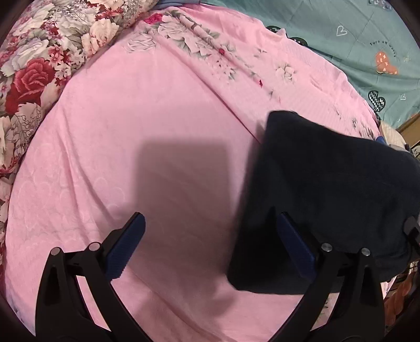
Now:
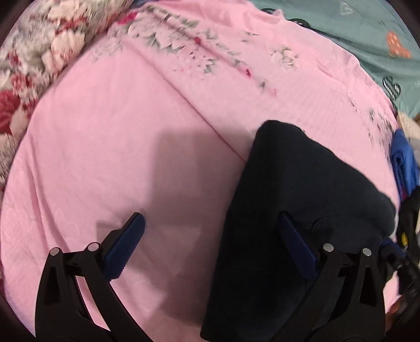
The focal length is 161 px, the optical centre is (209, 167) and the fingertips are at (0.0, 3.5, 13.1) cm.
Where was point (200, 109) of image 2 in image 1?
[230, 105]
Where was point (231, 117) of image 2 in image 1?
[252, 114]
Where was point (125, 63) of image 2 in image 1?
[162, 59]
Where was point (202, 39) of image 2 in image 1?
[225, 51]
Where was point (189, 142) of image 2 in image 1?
[224, 131]
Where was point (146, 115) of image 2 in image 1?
[189, 105]
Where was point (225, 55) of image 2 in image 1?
[244, 66]
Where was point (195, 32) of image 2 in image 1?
[219, 43]
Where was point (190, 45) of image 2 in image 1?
[215, 54]
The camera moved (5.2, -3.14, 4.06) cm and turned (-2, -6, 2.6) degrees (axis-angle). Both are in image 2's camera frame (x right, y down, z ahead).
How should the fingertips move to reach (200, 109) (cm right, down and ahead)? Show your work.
Same point in image 1: (230, 105)
Lens distortion: small
Corrected for the turn = (230, 105) rotated by (2, 6, -2.6) degrees = (245, 96)
Shift in x = 245 - 200 = 45 px
Pixels from centre = 245 - 209 = 36 px
Depth = (focal length × move right - pixels from centre × move ahead) / shift = (161 × 5.2 - 36 × 4.06) / 45 = (837.2 - 146.16) / 45 = 691.04 / 45 = 15.4 cm
Right of the camera ≈ -0.9 cm
Down from the camera ≈ -5.8 cm
Offset = (right, down, depth) - fingertips = (-0.9, -5.8, 15.4) - (0.0, 3.5, 13.1) = (-0.9, -9.3, 2.3) cm
Is that point where the fingertips would close? no
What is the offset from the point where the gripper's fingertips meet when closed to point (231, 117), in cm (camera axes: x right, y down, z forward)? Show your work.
Same point in image 1: (252, 114)
Lens distortion: small
Corrected for the turn = (252, 114) rotated by (2, 6, -2.6) degrees = (269, 103)
Shift in x = 269 - 231 = 38 px
Pixels from centre = 269 - 209 = 60 px
Depth = (focal length × move right - pixels from centre × move ahead) / shift = (161 × 5.2 - 60 × 4.06) / 38 = (837.2 - 243.6) / 38 = 593.6 / 38 = 15.6 cm
Right of the camera ≈ 2.3 cm
Down from the camera ≈ -5.0 cm
Offset = (right, down, depth) - fingertips = (2.3, -5.0, 15.6) - (0.0, 3.5, 13.1) = (2.3, -8.5, 2.5) cm
Is that point where the fingertips would close? no
